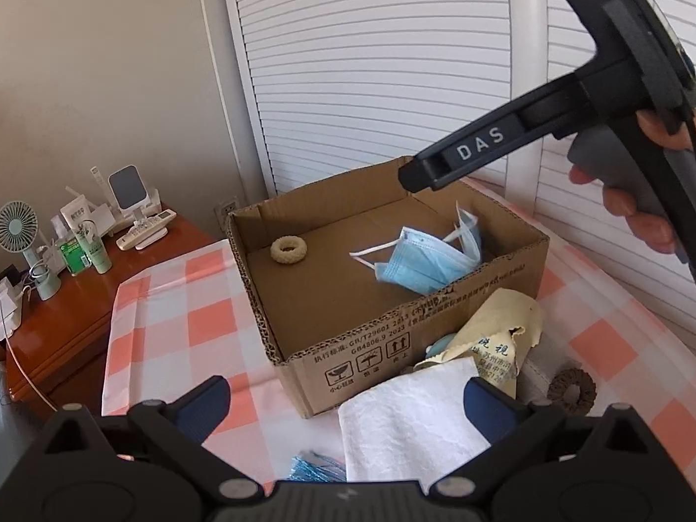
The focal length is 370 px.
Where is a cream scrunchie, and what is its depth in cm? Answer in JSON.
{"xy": [289, 250], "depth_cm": 43.6}
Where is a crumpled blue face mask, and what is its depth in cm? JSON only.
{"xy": [425, 262], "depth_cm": 33.9}
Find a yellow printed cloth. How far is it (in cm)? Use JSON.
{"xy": [494, 336], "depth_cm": 24.1}
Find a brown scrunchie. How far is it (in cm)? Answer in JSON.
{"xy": [571, 391], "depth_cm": 25.5}
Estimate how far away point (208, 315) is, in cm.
39.3
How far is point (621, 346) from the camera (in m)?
0.28
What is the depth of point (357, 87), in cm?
64.2
